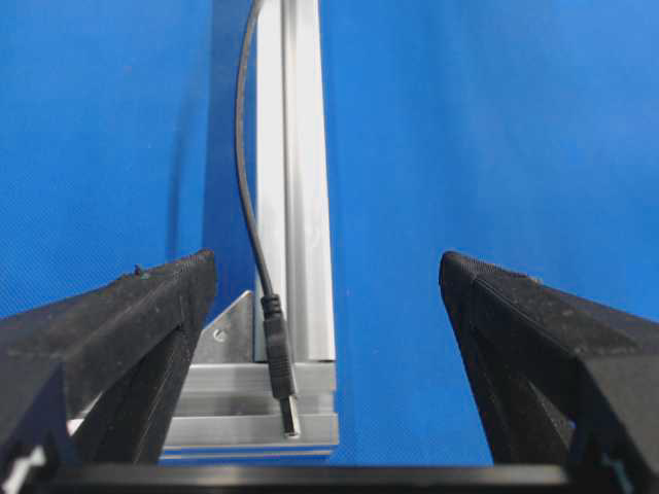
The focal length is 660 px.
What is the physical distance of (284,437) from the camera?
229mm

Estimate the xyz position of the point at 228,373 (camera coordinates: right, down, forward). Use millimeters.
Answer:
(-32, 47, 236)

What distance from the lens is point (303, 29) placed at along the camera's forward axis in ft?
1.062

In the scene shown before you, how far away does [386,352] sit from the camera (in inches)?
10.91

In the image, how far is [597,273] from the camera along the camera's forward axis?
30.8 cm

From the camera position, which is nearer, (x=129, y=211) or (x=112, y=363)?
(x=112, y=363)

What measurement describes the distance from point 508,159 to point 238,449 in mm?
198

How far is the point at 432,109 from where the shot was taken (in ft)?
1.119

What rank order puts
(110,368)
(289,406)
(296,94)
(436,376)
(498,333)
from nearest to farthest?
1. (110,368)
2. (498,333)
3. (289,406)
4. (436,376)
5. (296,94)

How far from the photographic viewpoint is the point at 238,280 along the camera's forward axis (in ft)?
0.921

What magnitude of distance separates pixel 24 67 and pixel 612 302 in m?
0.302

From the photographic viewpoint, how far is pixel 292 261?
0.861 ft

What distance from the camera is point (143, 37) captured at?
0.336 metres

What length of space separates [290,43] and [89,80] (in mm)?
100

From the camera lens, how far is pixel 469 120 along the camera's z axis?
0.340 meters

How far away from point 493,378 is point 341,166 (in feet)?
0.671

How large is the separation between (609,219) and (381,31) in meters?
0.156

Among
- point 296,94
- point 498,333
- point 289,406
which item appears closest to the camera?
point 498,333

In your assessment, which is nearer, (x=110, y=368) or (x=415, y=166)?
(x=110, y=368)

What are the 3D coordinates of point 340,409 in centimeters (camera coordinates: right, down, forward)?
(0.9, 6.7, 26.4)

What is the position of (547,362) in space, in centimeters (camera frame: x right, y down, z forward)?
(3.2, 1.7, 9.1)

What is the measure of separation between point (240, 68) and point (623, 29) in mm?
241

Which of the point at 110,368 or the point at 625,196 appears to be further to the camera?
the point at 625,196
